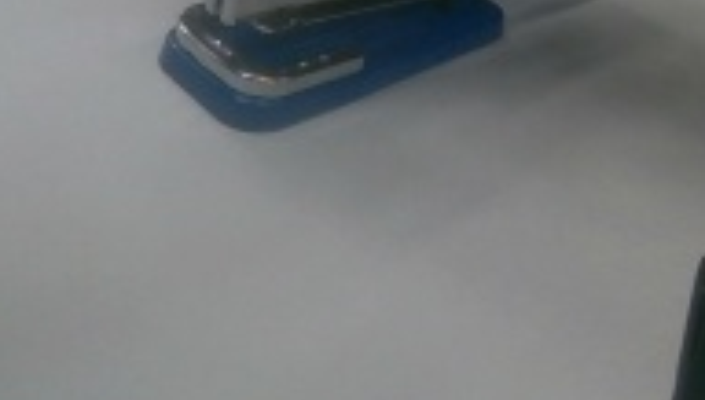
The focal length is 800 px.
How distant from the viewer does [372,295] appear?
210 mm

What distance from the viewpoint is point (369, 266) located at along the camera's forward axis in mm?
218

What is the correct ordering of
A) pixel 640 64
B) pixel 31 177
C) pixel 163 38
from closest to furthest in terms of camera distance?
1. pixel 31 177
2. pixel 163 38
3. pixel 640 64

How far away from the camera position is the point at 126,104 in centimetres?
25.0

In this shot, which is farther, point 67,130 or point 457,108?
point 457,108

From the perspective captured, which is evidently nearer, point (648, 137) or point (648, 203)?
point (648, 203)

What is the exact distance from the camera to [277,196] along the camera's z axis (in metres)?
0.231

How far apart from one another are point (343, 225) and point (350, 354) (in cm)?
4.6

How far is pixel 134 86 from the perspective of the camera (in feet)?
0.849

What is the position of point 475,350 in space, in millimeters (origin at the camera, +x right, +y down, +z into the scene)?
(30, 38, 204)

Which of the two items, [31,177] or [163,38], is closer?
[31,177]

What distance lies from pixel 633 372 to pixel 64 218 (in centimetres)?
15.2

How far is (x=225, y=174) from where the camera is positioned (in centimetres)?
23.4

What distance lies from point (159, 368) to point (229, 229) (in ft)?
0.167

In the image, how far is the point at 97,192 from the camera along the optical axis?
216 mm

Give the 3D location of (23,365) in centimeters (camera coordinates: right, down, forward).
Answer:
(-7.4, 3.7, 16.9)

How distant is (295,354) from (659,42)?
9.39 inches

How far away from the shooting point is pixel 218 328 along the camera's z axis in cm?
19.0

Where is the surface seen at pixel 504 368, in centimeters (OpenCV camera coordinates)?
(3.6, 4.2, 20.1)

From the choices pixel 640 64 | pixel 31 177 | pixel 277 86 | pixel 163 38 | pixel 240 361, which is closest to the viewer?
pixel 240 361

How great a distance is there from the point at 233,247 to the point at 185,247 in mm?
13

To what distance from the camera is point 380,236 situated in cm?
22.8

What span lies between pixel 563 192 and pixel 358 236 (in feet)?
0.243
